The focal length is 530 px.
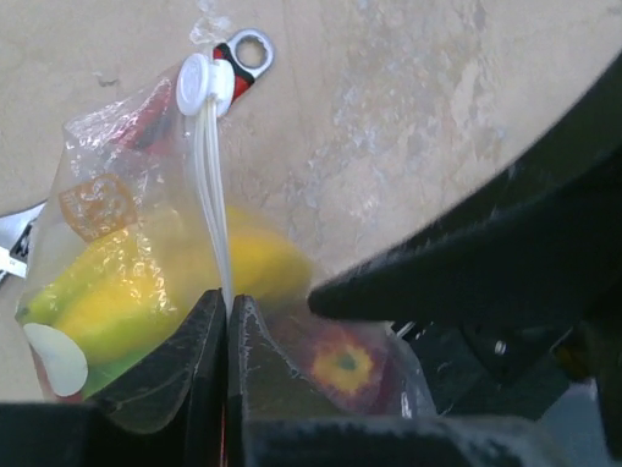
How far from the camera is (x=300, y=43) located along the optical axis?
362 millimetres

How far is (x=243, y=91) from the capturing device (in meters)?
0.343

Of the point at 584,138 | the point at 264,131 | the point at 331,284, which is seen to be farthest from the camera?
the point at 264,131

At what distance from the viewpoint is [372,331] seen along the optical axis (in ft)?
0.733

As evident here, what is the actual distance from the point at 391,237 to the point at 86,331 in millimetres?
266

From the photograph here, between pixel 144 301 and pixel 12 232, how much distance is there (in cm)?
17.9

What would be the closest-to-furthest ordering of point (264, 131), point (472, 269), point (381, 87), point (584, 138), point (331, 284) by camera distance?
point (584, 138) < point (472, 269) < point (331, 284) < point (264, 131) < point (381, 87)

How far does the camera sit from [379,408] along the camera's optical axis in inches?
8.11

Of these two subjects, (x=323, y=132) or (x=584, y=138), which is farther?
(x=323, y=132)

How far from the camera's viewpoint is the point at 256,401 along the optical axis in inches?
2.98

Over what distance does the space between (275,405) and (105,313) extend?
112 millimetres

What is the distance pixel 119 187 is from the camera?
0.169 m

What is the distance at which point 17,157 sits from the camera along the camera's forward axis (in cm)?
30.4

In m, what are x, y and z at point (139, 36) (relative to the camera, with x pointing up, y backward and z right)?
(0.127, -0.324, -0.110)

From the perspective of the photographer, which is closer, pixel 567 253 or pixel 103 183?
pixel 567 253

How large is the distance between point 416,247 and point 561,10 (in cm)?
39.1

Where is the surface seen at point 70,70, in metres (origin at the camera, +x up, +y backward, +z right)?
(0.102, -0.311, -0.150)

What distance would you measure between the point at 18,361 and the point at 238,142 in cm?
19.8

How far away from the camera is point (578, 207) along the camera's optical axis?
110 mm

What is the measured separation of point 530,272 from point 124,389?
0.322 feet

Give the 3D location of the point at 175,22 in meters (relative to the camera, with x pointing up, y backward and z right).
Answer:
(0.137, -0.332, -0.089)

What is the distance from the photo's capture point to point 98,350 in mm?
169

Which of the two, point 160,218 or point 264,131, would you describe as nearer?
point 160,218
